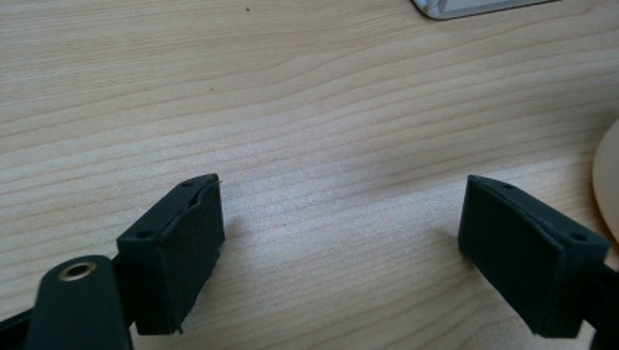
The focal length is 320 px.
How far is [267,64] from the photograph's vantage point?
14.2 cm

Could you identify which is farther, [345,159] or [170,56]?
[170,56]

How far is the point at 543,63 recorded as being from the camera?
0.143m

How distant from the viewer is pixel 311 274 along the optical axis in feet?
0.324

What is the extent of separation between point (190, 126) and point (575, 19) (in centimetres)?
19.3

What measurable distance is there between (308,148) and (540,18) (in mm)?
141

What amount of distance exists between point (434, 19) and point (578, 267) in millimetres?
138

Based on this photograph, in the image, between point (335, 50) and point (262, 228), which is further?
point (335, 50)

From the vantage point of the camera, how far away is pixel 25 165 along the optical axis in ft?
0.383

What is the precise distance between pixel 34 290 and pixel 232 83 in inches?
3.90

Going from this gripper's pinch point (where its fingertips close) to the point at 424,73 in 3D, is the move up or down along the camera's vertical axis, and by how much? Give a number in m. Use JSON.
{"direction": "up", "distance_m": 0.052}

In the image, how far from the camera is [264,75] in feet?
0.455

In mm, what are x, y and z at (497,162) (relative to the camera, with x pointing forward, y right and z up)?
(118, 70, 5)

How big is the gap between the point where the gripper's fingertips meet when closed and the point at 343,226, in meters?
0.012

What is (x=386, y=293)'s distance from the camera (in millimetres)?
96

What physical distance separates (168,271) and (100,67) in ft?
0.401

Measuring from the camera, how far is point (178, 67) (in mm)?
141

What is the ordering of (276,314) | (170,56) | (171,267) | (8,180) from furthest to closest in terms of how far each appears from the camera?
(170,56) > (8,180) > (276,314) > (171,267)

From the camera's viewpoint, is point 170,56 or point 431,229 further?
point 170,56

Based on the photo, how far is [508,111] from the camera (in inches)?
5.11

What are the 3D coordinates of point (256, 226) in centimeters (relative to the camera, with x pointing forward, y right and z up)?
(10.6, -1.8, -1.7)

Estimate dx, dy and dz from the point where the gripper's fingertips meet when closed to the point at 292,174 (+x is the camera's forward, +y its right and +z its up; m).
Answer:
(0.002, -0.016, 0.008)

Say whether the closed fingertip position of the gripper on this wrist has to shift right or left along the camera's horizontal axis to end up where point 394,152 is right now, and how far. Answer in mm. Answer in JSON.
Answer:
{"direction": "right", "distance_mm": 23}

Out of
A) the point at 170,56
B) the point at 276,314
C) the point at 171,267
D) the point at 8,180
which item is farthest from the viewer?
the point at 170,56

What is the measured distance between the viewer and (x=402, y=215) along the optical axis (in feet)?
0.356

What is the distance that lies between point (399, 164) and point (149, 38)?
0.130m

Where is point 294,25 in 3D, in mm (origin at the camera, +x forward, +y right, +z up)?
(155, -8, 73)
